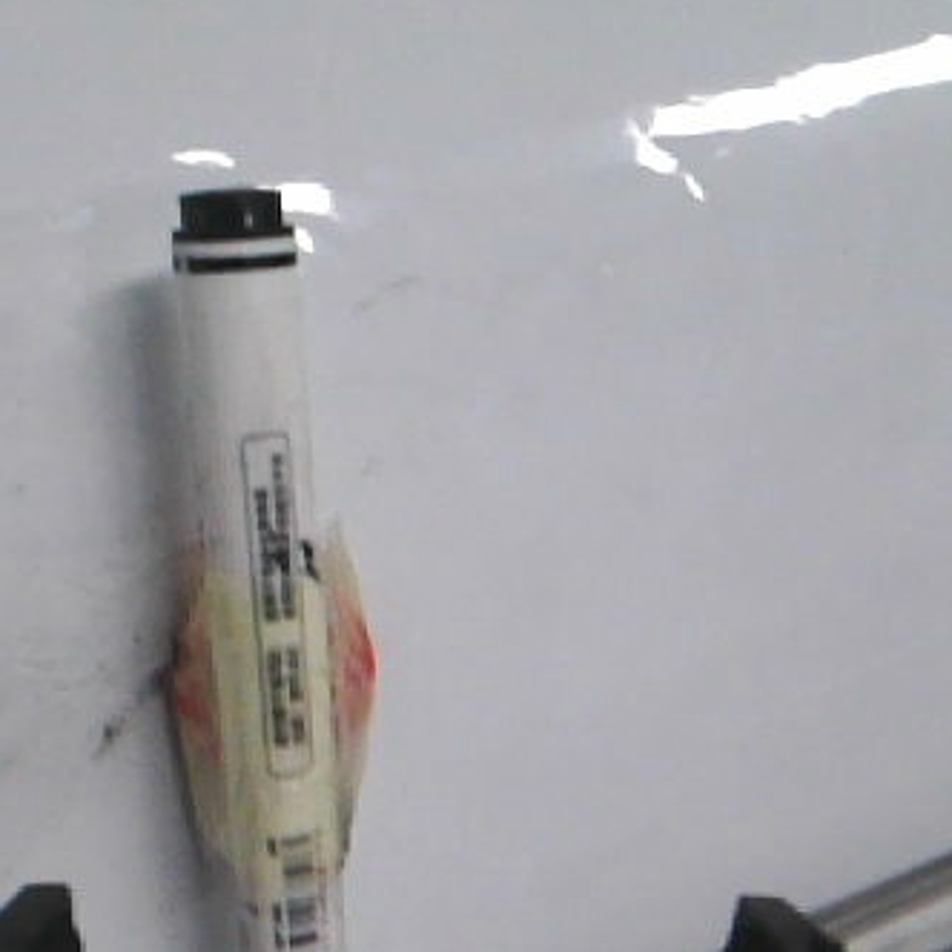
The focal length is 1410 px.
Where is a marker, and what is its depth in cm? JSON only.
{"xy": [276, 660], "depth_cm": 18.2}
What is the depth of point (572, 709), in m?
0.23
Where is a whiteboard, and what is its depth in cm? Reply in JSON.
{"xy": [818, 359], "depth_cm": 24.0}
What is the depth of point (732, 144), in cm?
22.3
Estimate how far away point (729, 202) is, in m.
0.23
